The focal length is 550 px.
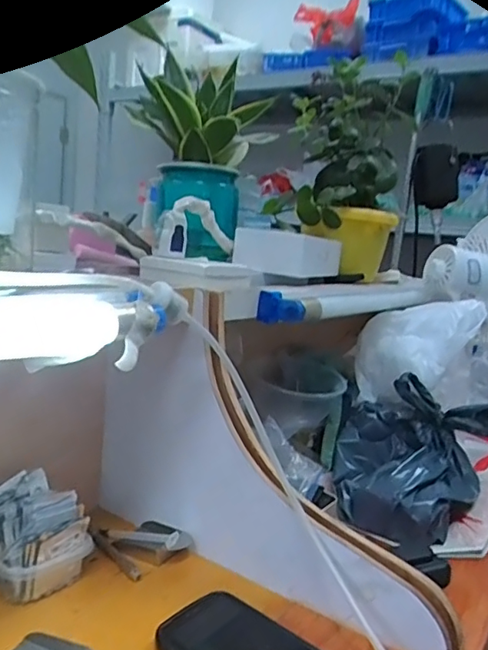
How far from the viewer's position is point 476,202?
1.804m

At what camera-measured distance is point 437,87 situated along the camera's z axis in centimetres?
106.0

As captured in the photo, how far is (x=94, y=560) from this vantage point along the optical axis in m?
0.513

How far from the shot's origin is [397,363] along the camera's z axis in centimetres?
76.3

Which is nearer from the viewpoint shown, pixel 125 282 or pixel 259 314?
pixel 125 282

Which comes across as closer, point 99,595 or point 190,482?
point 99,595

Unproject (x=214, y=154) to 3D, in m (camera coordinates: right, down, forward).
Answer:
(-0.035, -0.206, 0.668)

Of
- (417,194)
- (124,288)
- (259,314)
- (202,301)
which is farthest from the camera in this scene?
(417,194)

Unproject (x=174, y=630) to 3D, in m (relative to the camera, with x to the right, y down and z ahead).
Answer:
(-0.051, 0.225, 0.406)

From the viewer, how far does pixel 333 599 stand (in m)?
0.450

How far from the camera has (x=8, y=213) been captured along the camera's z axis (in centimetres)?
35.8

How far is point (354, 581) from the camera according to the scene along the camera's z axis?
17.35 inches

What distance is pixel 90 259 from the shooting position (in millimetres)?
600

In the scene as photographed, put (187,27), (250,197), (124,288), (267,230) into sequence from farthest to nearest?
(187,27), (250,197), (267,230), (124,288)

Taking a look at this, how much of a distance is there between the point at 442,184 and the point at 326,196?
0.478m

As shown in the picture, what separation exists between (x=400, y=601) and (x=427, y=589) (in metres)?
0.023

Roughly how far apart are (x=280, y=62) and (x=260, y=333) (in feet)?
5.186

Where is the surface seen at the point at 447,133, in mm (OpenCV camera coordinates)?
(393, -370, 1073)

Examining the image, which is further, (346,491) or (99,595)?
(346,491)

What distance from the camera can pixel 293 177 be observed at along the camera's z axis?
228.8 centimetres

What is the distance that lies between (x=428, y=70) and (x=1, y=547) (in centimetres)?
106.5

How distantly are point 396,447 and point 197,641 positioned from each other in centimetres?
38.8

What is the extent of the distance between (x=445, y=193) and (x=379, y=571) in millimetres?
901
